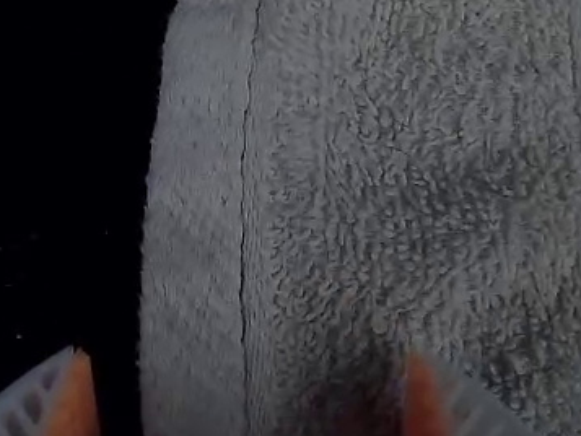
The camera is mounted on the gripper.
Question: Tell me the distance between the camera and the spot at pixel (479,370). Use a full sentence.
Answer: The camera sees the spot at pixel (479,370) at a depth of 11.8cm.

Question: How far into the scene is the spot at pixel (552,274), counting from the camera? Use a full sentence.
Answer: From where the picture was taken, the spot at pixel (552,274) is about 12.2cm away.

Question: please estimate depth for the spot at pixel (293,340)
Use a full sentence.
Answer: The distance from the camera to the spot at pixel (293,340) is 11.6cm.

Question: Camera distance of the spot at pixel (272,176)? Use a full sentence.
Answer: The depth at the spot at pixel (272,176) is 12.0cm.

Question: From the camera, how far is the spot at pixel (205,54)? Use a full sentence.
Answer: The spot at pixel (205,54) lies at roughly 12.3cm from the camera.

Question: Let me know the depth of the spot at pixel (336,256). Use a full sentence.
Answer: The distance between the lens and the spot at pixel (336,256) is 11.9cm.

